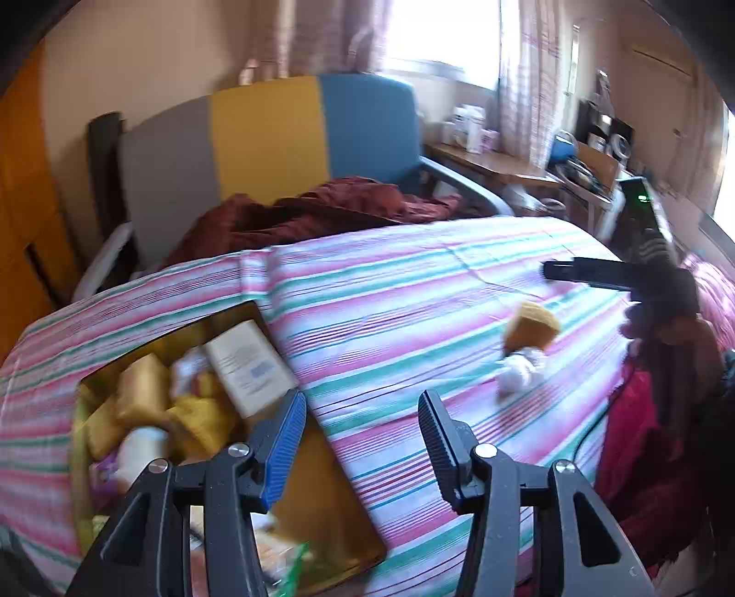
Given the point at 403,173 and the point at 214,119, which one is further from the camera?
the point at 403,173

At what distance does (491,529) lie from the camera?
0.045 meters

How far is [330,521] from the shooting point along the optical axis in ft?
0.620

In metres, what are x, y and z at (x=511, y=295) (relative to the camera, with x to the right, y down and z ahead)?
(0.234, -0.040, 0.396)

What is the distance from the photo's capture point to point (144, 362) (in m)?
0.237

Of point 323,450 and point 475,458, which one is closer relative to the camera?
point 475,458

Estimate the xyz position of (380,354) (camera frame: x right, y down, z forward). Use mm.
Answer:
(22, 37, 314)

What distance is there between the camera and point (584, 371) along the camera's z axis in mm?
286

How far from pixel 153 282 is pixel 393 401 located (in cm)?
46.5

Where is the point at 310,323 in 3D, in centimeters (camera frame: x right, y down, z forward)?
(-6.2, 0.3, 34.5)

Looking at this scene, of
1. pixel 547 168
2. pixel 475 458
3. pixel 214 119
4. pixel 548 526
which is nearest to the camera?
pixel 548 526

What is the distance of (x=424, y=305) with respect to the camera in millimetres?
375

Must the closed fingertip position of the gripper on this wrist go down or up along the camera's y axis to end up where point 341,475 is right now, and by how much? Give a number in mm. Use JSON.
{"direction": "down", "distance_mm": 98}

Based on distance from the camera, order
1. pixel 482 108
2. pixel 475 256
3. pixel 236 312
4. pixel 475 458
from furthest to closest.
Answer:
pixel 482 108
pixel 475 256
pixel 236 312
pixel 475 458

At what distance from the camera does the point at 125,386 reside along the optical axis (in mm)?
217

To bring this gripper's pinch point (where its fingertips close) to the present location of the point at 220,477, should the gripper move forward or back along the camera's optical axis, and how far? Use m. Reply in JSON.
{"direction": "back", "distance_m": 0.068}

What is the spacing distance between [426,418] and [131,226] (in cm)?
111.9

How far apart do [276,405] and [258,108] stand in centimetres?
94.4

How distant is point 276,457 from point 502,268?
479 millimetres

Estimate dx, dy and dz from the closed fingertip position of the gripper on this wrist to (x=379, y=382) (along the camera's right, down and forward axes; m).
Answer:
(0.019, 0.028, 0.156)

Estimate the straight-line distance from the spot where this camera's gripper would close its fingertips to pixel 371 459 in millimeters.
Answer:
130

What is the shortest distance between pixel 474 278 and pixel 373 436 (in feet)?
0.986

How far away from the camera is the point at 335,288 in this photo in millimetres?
394

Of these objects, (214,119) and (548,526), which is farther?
(214,119)

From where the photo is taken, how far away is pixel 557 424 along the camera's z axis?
9.41 inches

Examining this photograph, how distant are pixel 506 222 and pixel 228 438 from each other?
2.246 feet

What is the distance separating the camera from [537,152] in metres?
1.164
